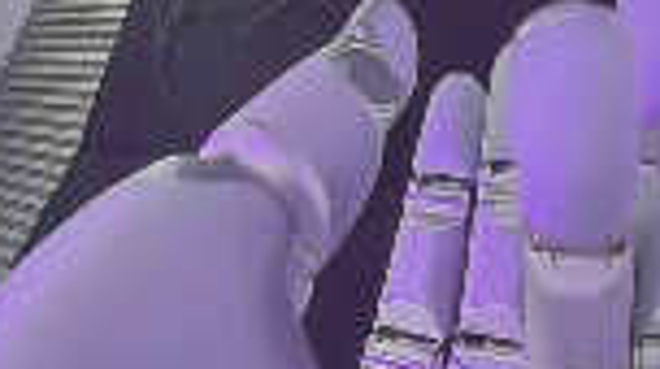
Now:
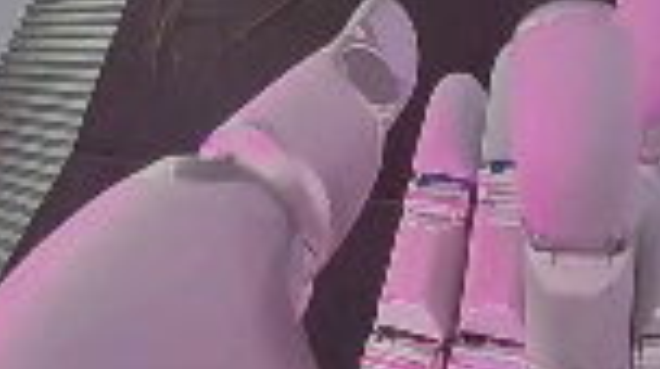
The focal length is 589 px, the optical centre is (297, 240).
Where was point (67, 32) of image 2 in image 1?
[71, 31]
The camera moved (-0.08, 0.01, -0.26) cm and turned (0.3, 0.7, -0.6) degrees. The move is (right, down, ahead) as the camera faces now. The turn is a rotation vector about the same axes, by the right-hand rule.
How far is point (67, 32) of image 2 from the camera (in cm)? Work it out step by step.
Same point in image 1: (71, 31)
Lens distortion: too large to triangulate
Depth by eye ≈ 131.7 cm
